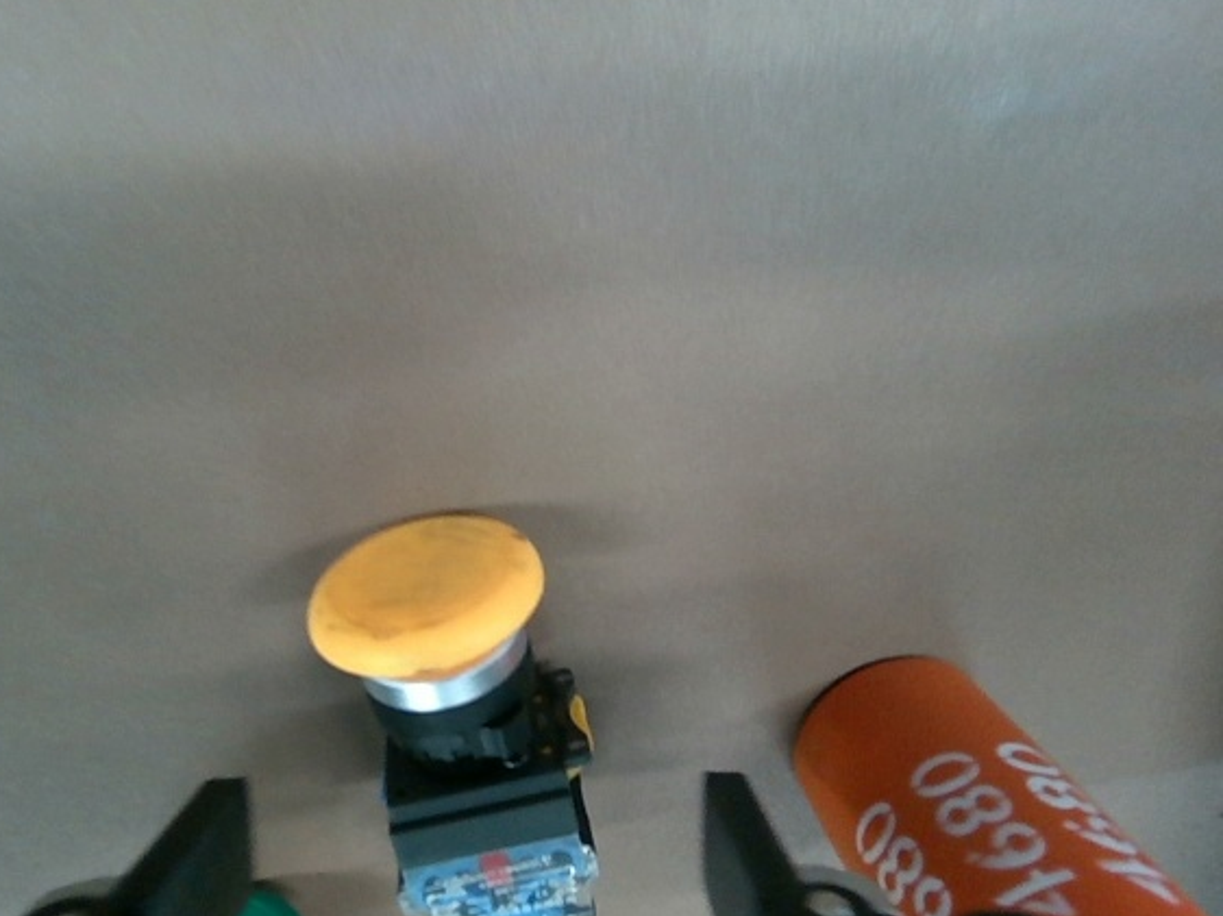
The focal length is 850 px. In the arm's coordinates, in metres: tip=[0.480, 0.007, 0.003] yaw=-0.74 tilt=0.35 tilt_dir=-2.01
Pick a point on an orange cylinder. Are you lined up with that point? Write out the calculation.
Orange cylinder: at (1017, 821)
Spot straight below the gripper: (481, 800)
Error right in the image ≈ 0.089 m
Error up in the image ≈ 0.012 m (as if seen from straight overhead; perspective puts the point's pixel below the landing spot)
Image right, in the arm's axes = (cos(yaw), sin(yaw)) = (cos(-0.74), sin(-0.74)) = (0.738, -0.674)
Image up, in the arm's axes = (-sin(yaw), cos(yaw)) = (0.674, 0.738)
Move = error right × image right + error up × image up = 0.089 × (0.738, -0.674) + 0.012 × (0.674, 0.738) = (0.074, -0.051) m
New position = tip + move = (0.480, 0.007) + (0.074, -0.051) = (0.554, -0.044) m
Length of the move = √(0.074² + (-0.051)²) = 0.090 m
Lined up (within 0.02 m)? 0.090 ≥ 0.02, so no
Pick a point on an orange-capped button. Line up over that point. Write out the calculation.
Orange-capped button: at (429, 597)
Spot straight below the gripper: (481, 800)
Error right in the image ≈ -0.007 m
Error up in the image ≈ 0.052 m
Image right, in the arm's axes = (cos(yaw), sin(yaw)) = (cos(-0.74), sin(-0.74)) = (0.738, -0.674)
Image up, in the arm's axes = (-sin(yaw), cos(yaw)) = (0.674, 0.738)
Move = error right × image right + error up × image up = -0.007 × (0.738, -0.674) + 0.052 × (0.674, 0.738) = (0.030, 0.043) m
New position = tip + move = (0.480, 0.007) + (0.030, 0.043) = (0.510, 0.050) m
Length of the move = √(0.030² + 0.043²) = 0.052 m
Already lined up (within 0.02 m)? 0.052 ≥ 0.02, so no
